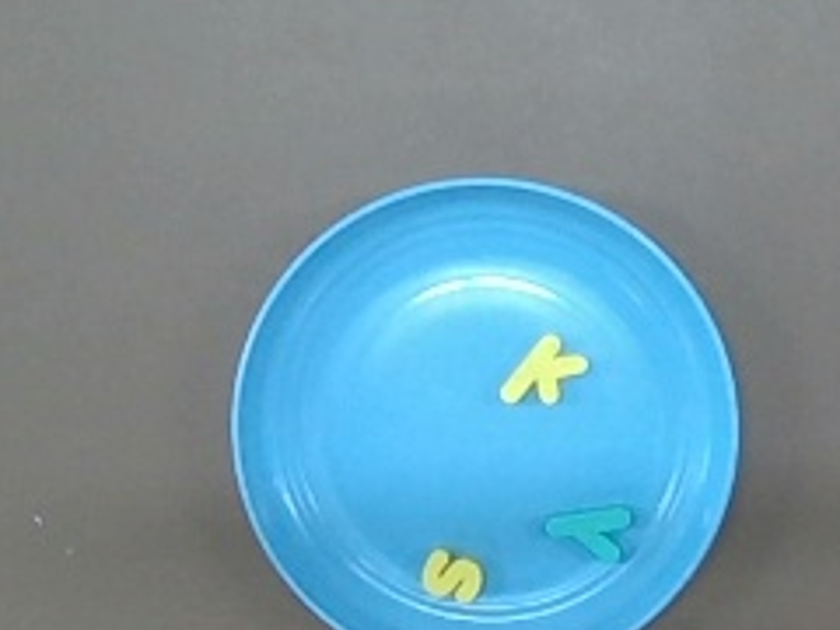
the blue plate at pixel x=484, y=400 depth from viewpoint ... 54.5cm
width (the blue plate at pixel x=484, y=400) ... 19.5cm
